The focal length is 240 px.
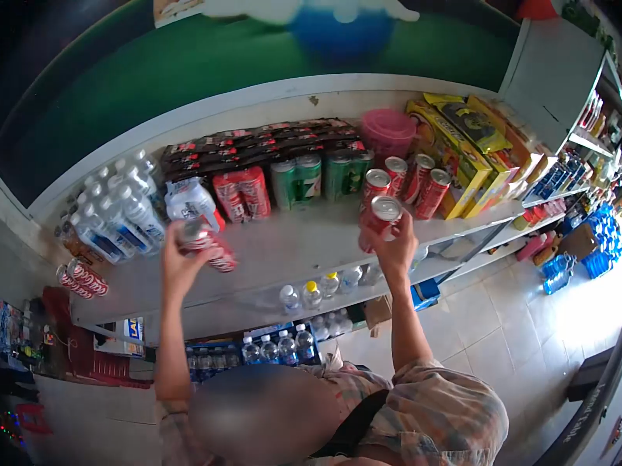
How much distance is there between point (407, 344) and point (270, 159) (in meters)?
0.463

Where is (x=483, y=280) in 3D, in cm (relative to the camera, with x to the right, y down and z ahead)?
(132.3, 34.7, 145.9)

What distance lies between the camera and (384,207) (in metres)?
0.387

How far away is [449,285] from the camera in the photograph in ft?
4.870

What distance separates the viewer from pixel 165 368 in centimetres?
28.3

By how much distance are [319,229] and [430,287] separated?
3.377 feet

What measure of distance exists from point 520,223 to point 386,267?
156.8cm

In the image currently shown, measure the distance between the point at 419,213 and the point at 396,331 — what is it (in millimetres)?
328

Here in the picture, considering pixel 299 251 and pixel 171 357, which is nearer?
pixel 171 357

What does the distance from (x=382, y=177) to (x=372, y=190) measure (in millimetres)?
36

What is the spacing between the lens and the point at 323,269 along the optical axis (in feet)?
1.768

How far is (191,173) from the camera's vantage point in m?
0.469

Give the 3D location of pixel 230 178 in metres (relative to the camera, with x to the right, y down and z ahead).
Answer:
(-0.175, -0.121, 0.491)

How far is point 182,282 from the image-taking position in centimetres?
33.9

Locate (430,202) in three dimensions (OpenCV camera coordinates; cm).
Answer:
(29.2, -7.9, 53.1)

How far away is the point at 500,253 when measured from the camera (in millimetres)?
1460

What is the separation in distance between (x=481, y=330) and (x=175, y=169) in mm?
1926

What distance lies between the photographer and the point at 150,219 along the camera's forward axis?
0.450 meters

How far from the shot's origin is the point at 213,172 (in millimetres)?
486
